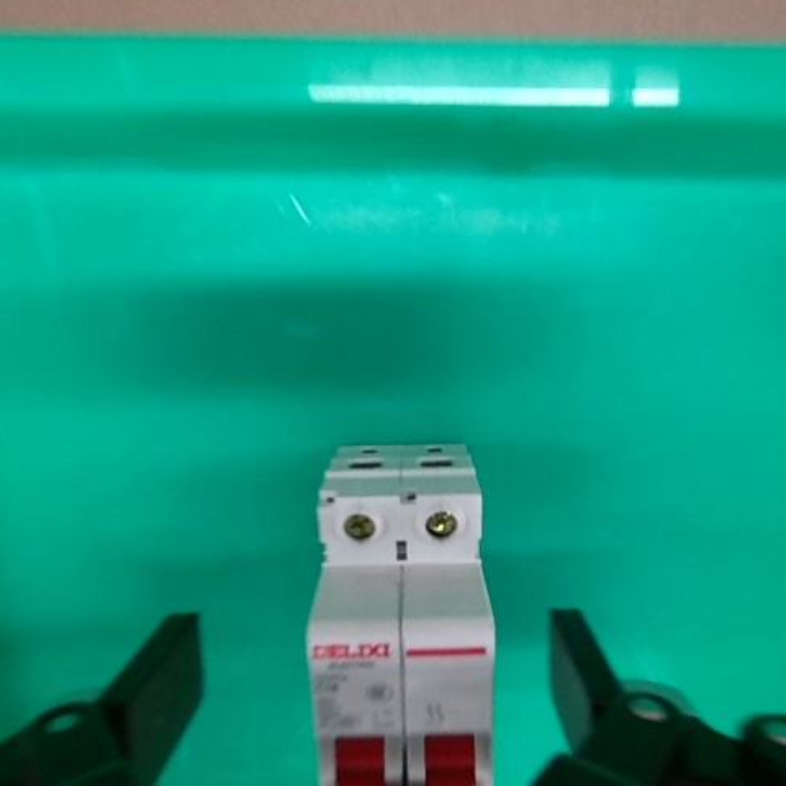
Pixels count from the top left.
Q: sideways move needed to align with the green plastic tray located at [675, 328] in cm? Don't use digits.
A: Eight centimetres to the right
Q: What up/down adjustment of the end effector, in its own frame, centers it on the green plastic tray in cm? Don't use digits.
A: Eight centimetres up
Q: How far off are the gripper fingertips from the white-grey circuit breaker in cm? Don't use digits.
A: Five centimetres
